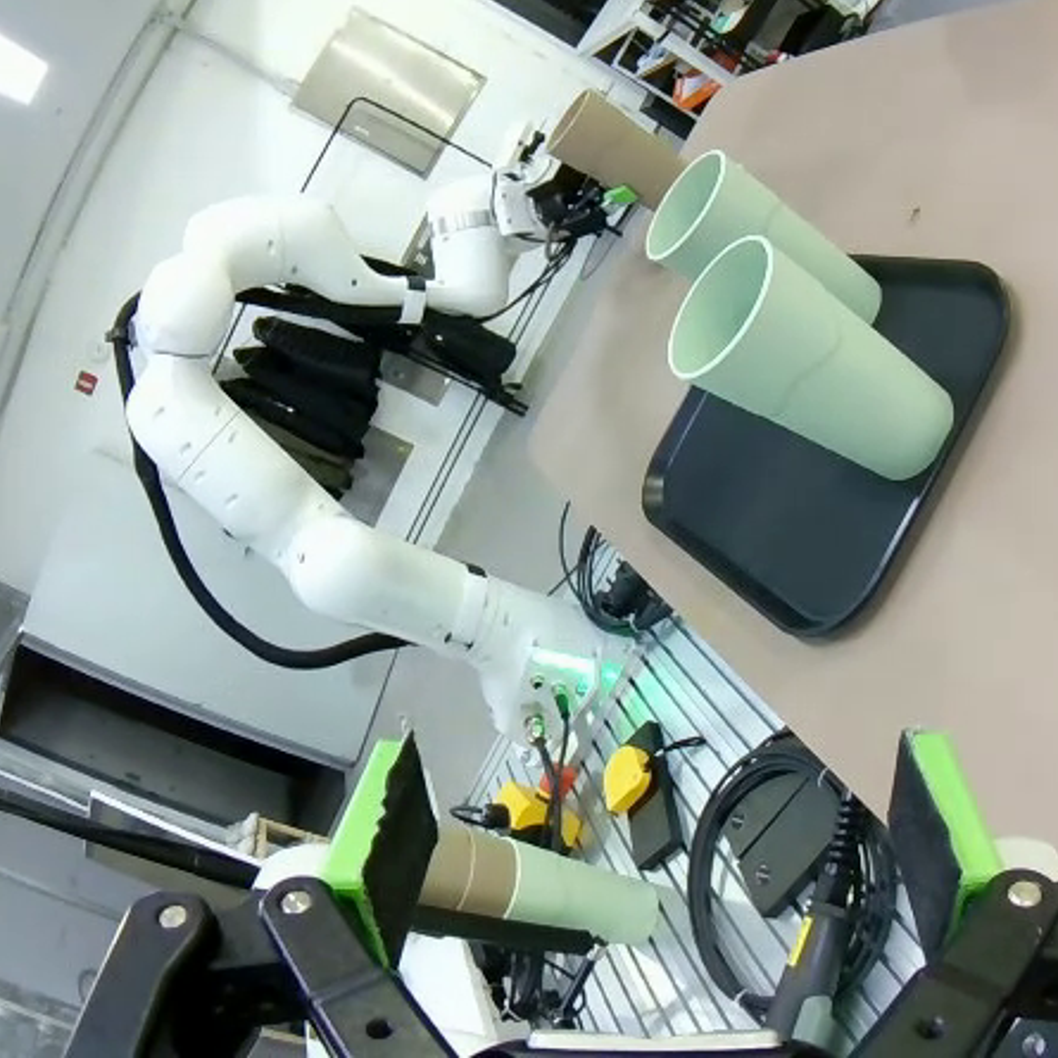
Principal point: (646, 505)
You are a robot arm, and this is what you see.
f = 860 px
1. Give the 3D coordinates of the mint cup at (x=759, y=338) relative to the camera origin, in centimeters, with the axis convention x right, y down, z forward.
(5.6, -8.5, 41.7)
